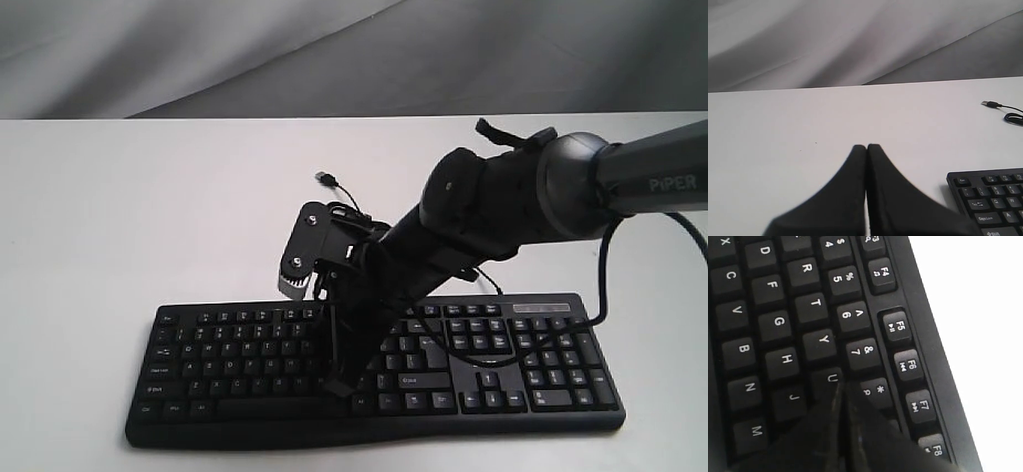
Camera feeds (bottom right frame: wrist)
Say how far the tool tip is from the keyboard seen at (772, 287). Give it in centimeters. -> Distance is 7.1 centimeters.
